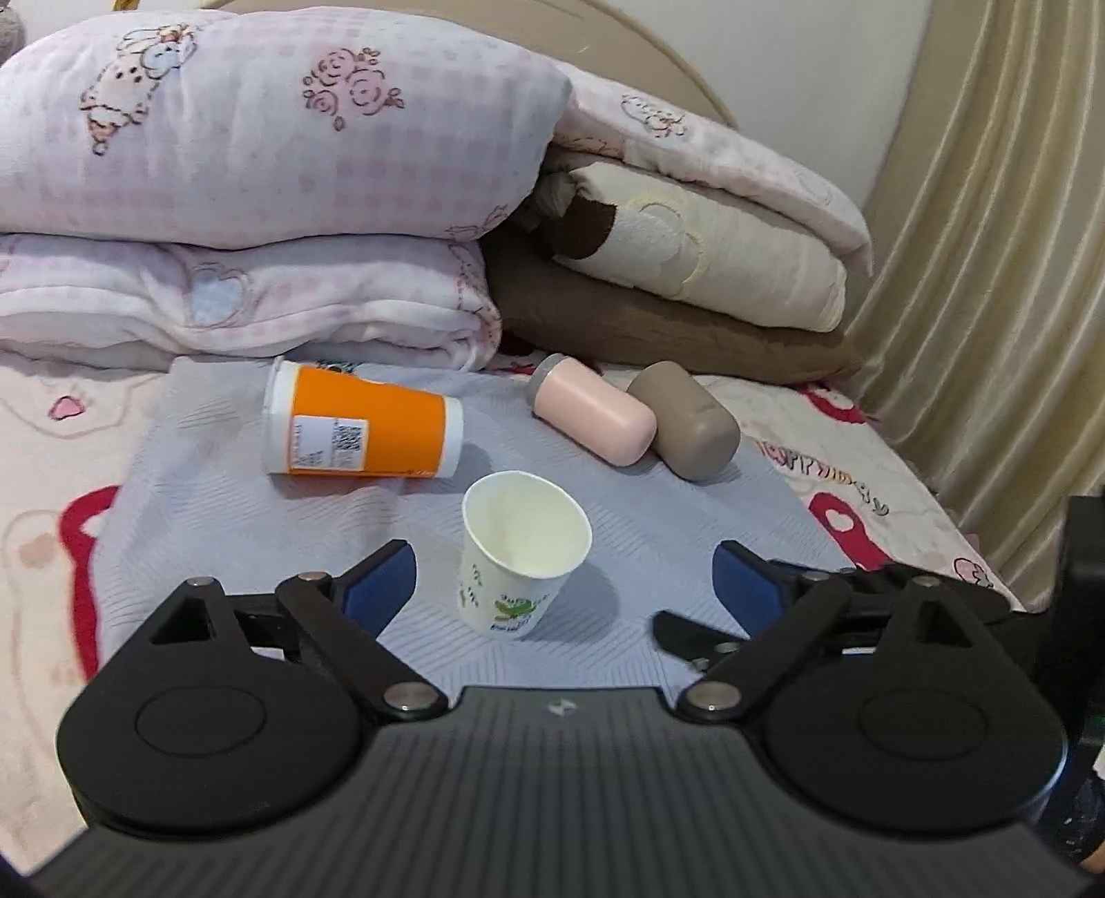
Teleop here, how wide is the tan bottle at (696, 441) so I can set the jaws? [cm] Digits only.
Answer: 7.1
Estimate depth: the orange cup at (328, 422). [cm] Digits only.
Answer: 29.4
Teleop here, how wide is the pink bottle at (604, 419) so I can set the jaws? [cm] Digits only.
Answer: 5.6
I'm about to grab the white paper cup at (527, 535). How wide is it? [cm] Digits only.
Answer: 6.0
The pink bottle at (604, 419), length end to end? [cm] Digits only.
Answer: 11.7
